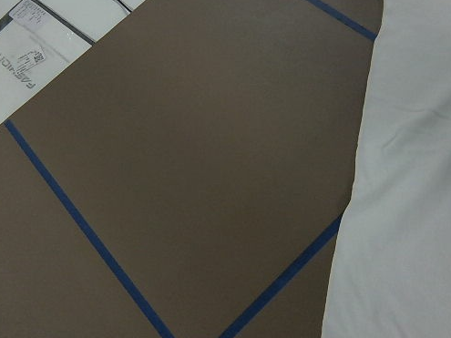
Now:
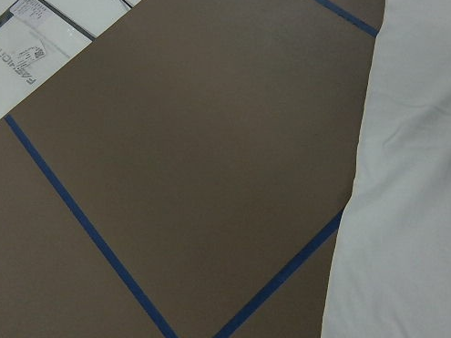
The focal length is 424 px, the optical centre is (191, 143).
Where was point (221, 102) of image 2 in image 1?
[221, 106]
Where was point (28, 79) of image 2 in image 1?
[28, 84]
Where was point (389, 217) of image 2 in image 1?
[388, 221]
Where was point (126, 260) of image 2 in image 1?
[126, 265]
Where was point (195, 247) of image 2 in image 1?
[195, 252]
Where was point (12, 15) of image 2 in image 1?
[11, 19]
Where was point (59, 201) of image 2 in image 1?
[59, 206]
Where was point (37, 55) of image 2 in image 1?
[37, 59]
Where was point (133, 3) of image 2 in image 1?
[132, 6]
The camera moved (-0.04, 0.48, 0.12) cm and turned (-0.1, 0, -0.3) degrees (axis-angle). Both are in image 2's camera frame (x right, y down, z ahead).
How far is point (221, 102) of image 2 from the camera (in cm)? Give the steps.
In image 1: (221, 106)
Lens distortion: small
Without the rotation = (221, 106) rotated by (0.1, 0, 0.3) degrees = (221, 105)
Disparity in y = 105 - 102 = 3 px, too small to triangulate
Depth by eye ~ 51.5 cm
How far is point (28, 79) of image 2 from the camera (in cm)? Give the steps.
In image 1: (28, 84)
Lens distortion: small
Without the rotation = (28, 84) rotated by (0.1, 0, 0.3) degrees = (28, 82)
Disparity in y = 82 - 79 = 3 px, too small to triangulate
Depth by eye ~ 73.6 cm
